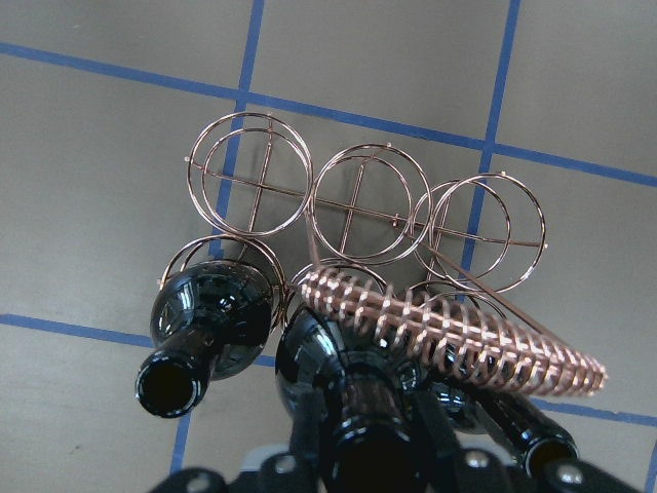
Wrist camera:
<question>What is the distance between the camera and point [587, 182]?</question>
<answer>The camera is 46.7 cm from point [587, 182].</answer>
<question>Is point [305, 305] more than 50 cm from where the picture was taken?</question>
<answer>No.</answer>
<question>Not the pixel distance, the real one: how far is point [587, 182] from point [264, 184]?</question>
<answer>Roughly 31.6 cm.</answer>
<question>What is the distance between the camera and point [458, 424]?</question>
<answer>I'd say 30.2 cm.</answer>
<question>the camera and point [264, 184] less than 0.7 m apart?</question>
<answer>Yes.</answer>
